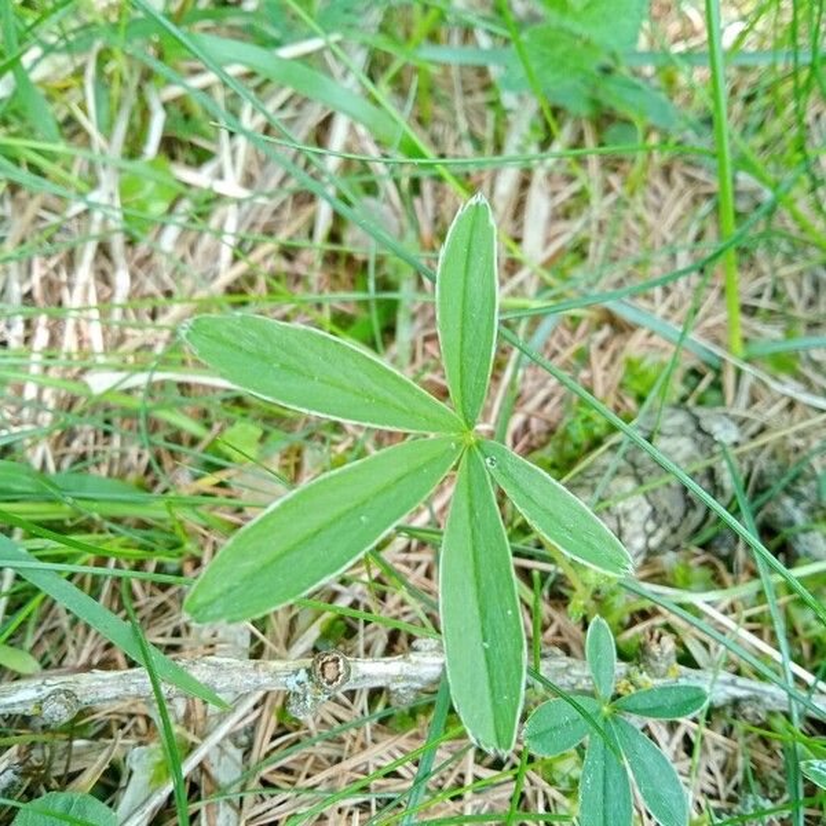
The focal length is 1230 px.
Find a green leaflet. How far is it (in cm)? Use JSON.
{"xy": [481, 611], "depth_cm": 11.9}
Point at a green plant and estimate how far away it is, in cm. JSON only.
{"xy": [404, 481], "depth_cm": 12.2}
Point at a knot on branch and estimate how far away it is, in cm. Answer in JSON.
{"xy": [318, 683], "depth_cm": 13.4}
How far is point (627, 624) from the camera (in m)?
0.157
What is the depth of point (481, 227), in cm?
12.4
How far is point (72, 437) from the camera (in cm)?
16.9
